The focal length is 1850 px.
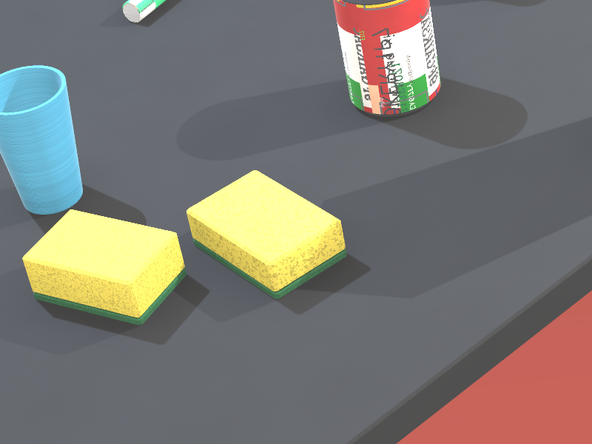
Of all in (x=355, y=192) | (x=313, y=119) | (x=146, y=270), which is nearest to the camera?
(x=146, y=270)

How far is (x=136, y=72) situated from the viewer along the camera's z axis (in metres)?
1.593

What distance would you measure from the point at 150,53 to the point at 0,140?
25.1cm

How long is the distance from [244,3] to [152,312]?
1.430 ft

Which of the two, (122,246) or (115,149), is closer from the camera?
(122,246)

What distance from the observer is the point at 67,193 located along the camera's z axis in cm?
143.5

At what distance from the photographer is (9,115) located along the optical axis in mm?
1375

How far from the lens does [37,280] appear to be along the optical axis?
1.337 meters

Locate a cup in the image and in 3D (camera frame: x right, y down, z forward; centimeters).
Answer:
(39, 138), at (-19.3, -6.3, 139.2)

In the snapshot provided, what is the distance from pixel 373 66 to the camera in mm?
1442

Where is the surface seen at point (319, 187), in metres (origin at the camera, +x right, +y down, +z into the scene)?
(0.018, -0.026, 1.410)

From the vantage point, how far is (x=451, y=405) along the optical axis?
89.47 inches

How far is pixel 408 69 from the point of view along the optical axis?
1445 mm

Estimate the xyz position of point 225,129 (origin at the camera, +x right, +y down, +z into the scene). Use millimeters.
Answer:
(-57, -75, 1498)

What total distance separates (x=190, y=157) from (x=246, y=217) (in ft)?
0.502

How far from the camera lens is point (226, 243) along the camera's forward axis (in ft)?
4.353

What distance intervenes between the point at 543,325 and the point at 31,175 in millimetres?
412

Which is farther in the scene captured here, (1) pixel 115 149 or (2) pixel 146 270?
(1) pixel 115 149
